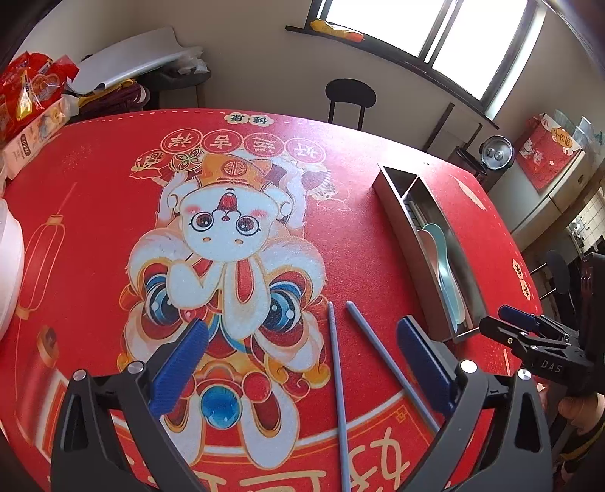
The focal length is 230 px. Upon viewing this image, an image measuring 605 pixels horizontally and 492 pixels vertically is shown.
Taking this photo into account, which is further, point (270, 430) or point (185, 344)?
point (270, 430)

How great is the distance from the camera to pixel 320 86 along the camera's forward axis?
96.1cm

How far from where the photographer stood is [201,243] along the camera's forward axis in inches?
9.30

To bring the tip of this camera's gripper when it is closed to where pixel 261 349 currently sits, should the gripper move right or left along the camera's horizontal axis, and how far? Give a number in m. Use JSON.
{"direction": "left", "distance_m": 0.035}

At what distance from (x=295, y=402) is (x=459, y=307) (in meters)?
0.24

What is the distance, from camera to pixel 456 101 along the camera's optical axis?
3.198ft

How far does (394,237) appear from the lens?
1.031ft

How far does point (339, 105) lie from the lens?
106.1 centimetres

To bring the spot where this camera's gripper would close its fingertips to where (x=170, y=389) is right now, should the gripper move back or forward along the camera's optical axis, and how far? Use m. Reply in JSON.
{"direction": "back", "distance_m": 0.064}

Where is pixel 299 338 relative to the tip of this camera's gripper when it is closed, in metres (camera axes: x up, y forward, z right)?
(-0.046, 0.077, -0.001)

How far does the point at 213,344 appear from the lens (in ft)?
0.60

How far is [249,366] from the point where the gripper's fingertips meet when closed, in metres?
0.09

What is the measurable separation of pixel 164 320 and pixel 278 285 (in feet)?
0.39

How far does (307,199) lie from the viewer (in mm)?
313

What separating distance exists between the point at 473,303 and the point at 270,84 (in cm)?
119.0

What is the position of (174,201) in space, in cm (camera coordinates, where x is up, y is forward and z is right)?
(6.3, 25.7, -15.8)

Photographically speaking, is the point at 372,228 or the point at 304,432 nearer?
the point at 304,432

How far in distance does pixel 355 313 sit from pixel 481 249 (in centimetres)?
35.6

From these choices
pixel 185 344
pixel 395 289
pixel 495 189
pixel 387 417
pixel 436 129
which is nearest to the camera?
pixel 185 344

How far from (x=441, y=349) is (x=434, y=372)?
0.039 ft

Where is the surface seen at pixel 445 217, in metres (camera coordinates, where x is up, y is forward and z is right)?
(0.054, 0.312, 0.227)

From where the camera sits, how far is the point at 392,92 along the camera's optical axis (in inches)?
38.88

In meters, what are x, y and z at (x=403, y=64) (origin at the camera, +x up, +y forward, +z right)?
(0.976, 0.828, 0.536)

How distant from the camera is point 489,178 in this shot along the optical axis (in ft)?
4.58

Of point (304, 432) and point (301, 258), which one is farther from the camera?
point (301, 258)

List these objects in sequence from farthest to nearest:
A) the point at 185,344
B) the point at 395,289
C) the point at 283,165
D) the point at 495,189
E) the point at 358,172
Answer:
1. the point at 495,189
2. the point at 358,172
3. the point at 283,165
4. the point at 395,289
5. the point at 185,344

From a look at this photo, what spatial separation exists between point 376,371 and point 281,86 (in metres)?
1.21
